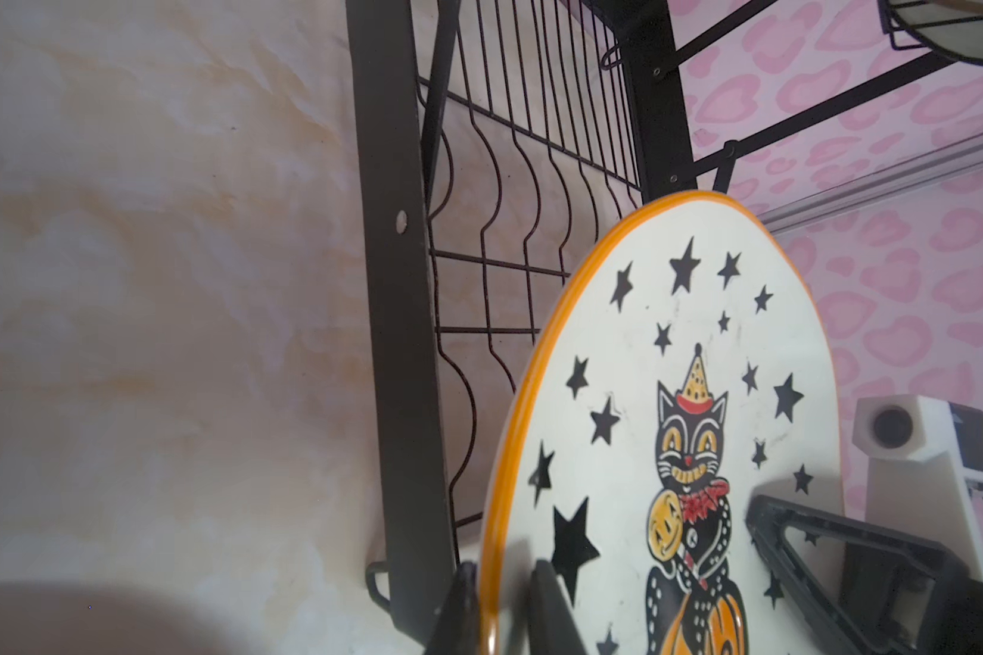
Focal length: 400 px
The lateral and vertical move bringing the gripper in line with the star-and-cat plate near (686, 331) is 7 cm to the right and 3 cm up.
Along the tool axis, the star-and-cat plate near (686, 331) sits beyond the tool tip by 7 cm.
